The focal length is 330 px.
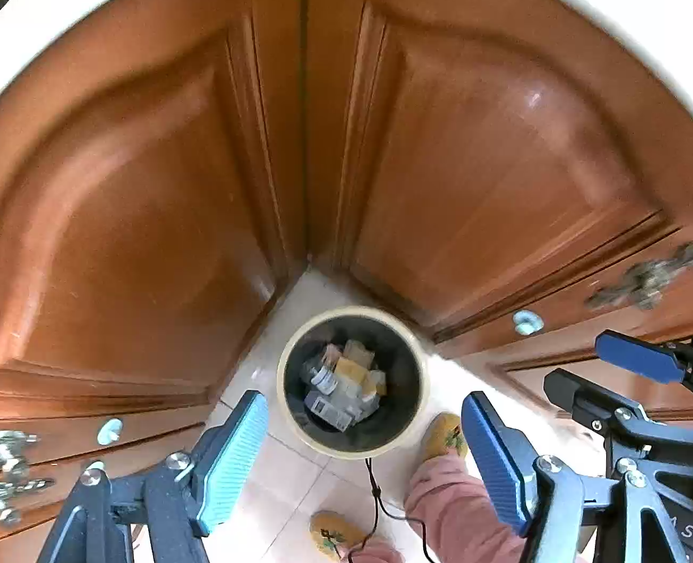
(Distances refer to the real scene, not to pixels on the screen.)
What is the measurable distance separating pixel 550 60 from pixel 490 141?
0.087 m

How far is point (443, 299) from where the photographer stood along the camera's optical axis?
1.559ft

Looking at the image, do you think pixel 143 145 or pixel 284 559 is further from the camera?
pixel 284 559

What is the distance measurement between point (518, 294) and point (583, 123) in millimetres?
225

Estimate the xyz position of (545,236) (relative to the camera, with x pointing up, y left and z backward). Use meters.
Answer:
(0.042, -0.170, -0.245)

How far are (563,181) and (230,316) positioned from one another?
0.434 m

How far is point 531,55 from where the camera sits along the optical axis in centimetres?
13.2

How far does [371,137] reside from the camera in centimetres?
28.6

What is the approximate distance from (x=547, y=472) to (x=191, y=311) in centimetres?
34.9

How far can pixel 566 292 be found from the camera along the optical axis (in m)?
0.273

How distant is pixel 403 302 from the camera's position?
0.586 meters

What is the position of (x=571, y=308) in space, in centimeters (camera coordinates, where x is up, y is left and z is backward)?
(-2.3, -23.3, -28.4)

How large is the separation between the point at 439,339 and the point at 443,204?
364 millimetres

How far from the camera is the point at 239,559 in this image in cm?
51.3

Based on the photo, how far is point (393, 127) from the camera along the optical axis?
0.258 meters

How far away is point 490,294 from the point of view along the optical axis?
37.6 centimetres

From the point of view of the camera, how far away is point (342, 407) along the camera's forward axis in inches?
23.24

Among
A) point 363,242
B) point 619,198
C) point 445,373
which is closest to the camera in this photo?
point 619,198

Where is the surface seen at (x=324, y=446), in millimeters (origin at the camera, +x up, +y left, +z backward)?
(-235, 34, -430)

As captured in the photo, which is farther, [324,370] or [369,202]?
[324,370]

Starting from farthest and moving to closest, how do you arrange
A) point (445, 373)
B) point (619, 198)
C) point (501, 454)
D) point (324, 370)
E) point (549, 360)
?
1. point (445, 373)
2. point (324, 370)
3. point (549, 360)
4. point (619, 198)
5. point (501, 454)

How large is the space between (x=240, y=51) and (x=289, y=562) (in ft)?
2.793

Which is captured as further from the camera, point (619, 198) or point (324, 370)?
point (324, 370)
